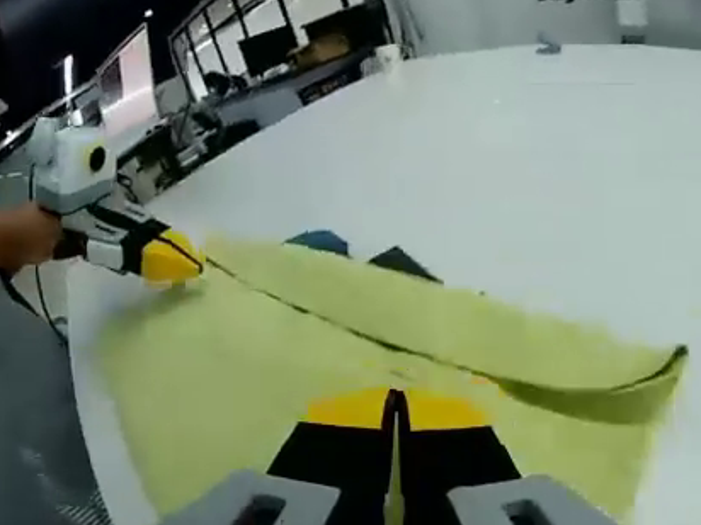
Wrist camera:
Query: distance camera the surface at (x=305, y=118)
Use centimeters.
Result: 75.4 cm.
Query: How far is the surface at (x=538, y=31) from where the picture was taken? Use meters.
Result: 1.912 m.
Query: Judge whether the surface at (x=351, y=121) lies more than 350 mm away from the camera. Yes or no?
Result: Yes.
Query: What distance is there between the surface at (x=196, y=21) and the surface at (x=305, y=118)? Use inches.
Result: 234.7 in.
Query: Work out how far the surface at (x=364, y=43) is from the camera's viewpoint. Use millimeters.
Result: 2392 mm.
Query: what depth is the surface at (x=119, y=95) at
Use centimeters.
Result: 71.1 cm.
